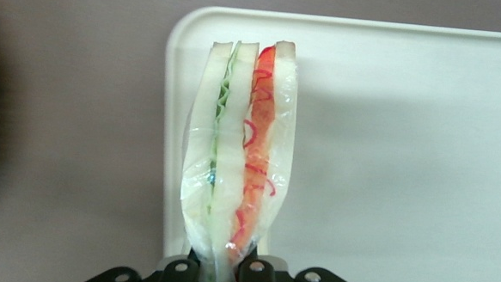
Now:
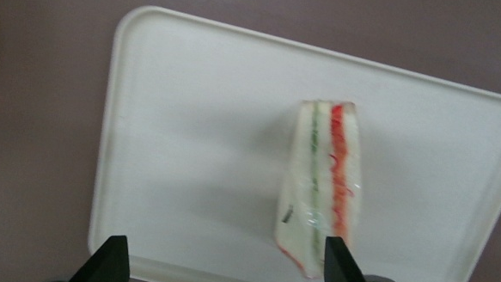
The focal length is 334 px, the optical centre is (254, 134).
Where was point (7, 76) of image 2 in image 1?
[60, 120]
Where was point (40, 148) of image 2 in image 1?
[107, 196]
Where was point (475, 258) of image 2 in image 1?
out of view
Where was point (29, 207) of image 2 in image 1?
[103, 262]
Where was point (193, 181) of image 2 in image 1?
[288, 212]
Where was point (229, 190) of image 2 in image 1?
[332, 217]
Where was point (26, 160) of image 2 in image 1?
[93, 211]
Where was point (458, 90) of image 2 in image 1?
out of view
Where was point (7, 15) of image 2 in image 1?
[51, 51]
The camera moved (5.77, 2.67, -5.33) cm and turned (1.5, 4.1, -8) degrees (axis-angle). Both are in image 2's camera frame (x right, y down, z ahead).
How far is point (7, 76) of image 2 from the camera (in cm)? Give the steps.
In image 1: (60, 120)
Lens distortion: small
With the camera's turn undone = (60, 120) rotated by (-1.5, -4.1, 8) degrees = (31, 99)
Shift in x = 31 - 7 = 24 px
Pixels from centre = 31 - 254 = -223 px
Depth = (focal length × move right - pixels from centre × move ahead) / shift = (334 × 5.77 - (-223) × (-5.33)) / 24 = (1927.18 - 1188.59) / 24 = 738.59 / 24 = 30.8 cm
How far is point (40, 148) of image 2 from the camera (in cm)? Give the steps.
In image 1: (107, 196)
Lens distortion: small
With the camera's turn undone = (107, 196) rotated by (-1.5, -4.1, 8) degrees = (69, 184)
Shift in y = 184 - 148 = 36 px
Pixels from centre = 184 - 134 = 50 px
Depth = (focal length × move down - pixels from centre × move ahead) / shift = (334 × 2.67 - 50 × (-5.33)) / 36 = (891.78 - (-266.5)) / 36 = 1158.28 / 36 = 32.2 cm
